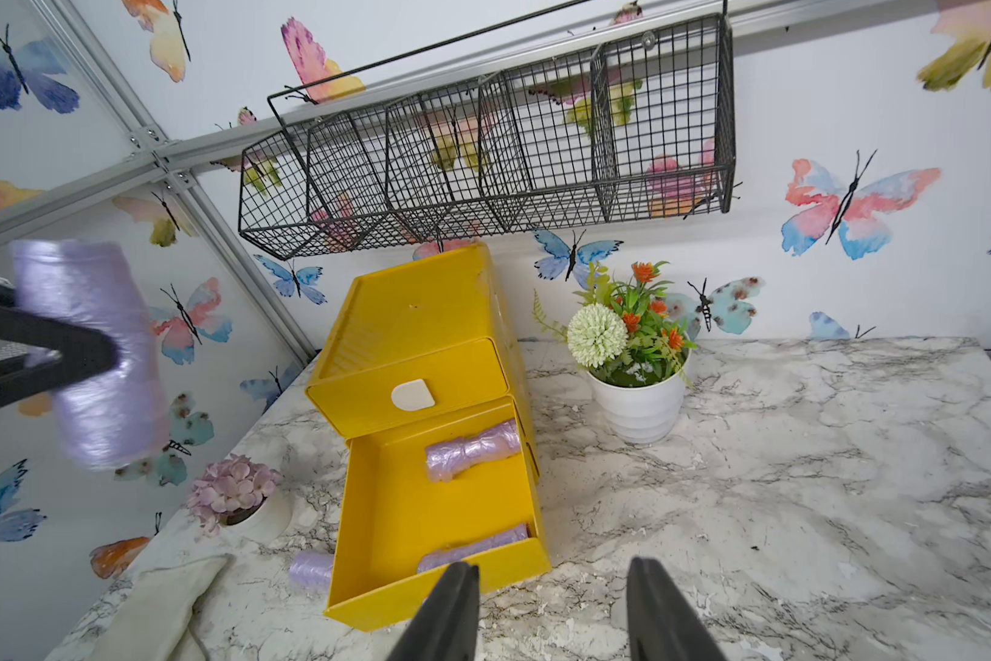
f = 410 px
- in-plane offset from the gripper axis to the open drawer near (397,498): left: 6.4 inches, down: 9.7 inches
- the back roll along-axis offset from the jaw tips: 11.2 inches
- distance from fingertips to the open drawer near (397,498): 15.9 inches
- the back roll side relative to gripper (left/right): left
